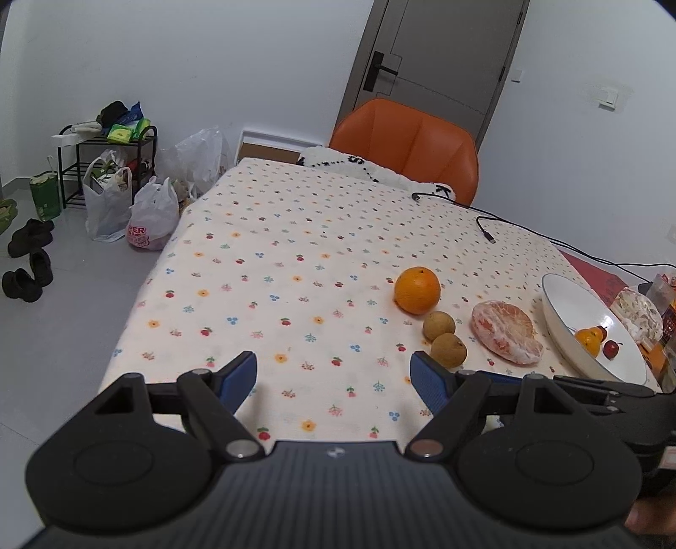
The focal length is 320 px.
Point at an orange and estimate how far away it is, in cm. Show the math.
Location: (416, 286)
Opposite edges: (417, 267), (417, 314)
Size in pixels = 314 − 267 = 47 px
Physical size ≈ 4.1 cm
Depth = focal length × physical size / size in pixels = 320 × 4.1 / 47 = 27.9 cm
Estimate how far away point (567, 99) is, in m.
0.978
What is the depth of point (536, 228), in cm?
121.1
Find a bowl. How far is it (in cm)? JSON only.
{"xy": [571, 309], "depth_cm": 35.6}
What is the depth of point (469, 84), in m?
1.449
